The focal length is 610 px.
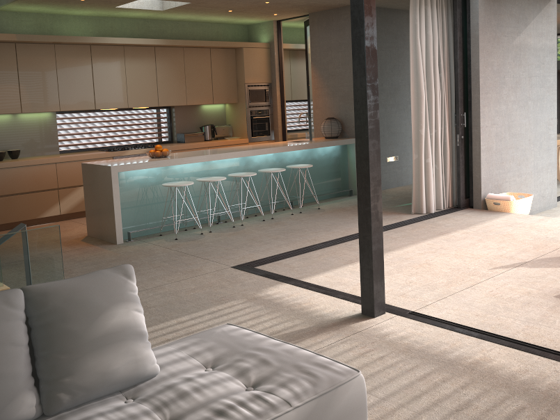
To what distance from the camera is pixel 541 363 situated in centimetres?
350

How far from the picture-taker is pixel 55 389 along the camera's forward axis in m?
2.44

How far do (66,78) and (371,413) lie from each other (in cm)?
727

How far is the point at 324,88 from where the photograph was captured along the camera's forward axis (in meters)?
9.94

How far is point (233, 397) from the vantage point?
247cm

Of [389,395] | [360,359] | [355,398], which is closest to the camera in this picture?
[355,398]

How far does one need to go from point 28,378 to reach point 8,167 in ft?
21.2

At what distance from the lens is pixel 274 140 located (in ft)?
36.4

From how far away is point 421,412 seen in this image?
10.0 feet

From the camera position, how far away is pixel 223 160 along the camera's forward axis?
8.14 metres

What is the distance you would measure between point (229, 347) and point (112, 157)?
6693 millimetres

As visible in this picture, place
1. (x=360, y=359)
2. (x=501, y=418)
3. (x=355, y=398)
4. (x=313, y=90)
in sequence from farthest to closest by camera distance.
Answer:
1. (x=313, y=90)
2. (x=360, y=359)
3. (x=501, y=418)
4. (x=355, y=398)

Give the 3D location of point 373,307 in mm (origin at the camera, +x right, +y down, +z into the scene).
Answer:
(658, 681, 4339)

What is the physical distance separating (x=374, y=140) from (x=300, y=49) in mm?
7776

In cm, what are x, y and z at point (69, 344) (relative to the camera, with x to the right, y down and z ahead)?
(-82, 52, 247)

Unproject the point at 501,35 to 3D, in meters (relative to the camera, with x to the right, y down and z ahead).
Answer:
(2.99, -2.34, 8.05)

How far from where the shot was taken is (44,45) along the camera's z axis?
28.0ft

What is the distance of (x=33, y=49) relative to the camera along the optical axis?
843 cm

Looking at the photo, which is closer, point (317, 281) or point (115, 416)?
point (115, 416)

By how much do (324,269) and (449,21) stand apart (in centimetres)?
416

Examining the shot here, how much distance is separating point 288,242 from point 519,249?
93.8 inches

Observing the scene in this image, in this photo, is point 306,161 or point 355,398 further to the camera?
point 306,161

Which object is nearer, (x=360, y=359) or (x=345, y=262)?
(x=360, y=359)
